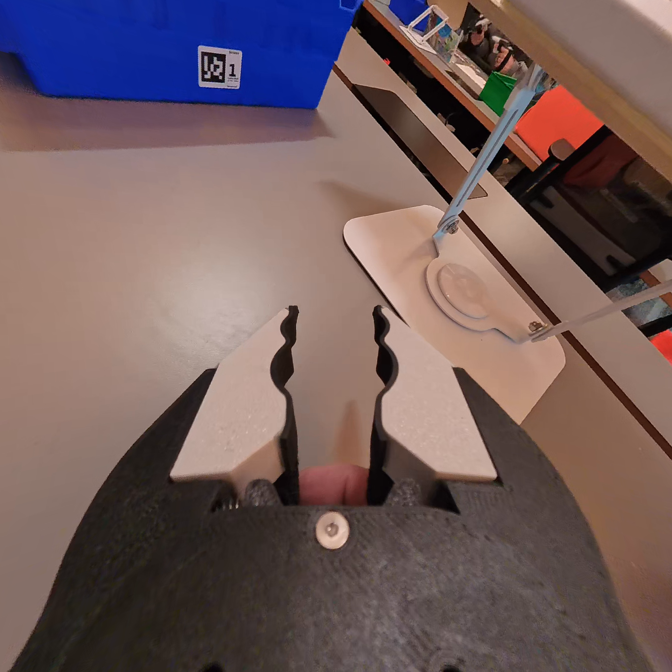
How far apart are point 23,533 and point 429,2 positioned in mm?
2464

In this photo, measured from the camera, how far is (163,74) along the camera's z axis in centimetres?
23.4

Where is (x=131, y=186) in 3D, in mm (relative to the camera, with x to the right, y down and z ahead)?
(-144, -105, 199)

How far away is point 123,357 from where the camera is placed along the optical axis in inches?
5.80

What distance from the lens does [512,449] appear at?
2.67 inches

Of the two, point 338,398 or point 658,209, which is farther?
point 658,209

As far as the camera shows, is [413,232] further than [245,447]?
Yes

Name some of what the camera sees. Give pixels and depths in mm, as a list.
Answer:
- square printed marker (219, 67): 251 mm

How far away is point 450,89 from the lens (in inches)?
55.82

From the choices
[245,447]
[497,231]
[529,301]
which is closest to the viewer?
[245,447]

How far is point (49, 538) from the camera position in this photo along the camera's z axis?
0.109m

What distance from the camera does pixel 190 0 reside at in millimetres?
204

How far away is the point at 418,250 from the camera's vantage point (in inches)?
11.15

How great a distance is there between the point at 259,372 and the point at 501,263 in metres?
0.350

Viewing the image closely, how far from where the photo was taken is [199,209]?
21.1 cm

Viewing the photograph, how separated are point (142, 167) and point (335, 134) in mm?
227

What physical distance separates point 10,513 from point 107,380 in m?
0.057

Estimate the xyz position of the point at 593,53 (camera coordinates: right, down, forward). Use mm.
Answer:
(119, -131, 130)
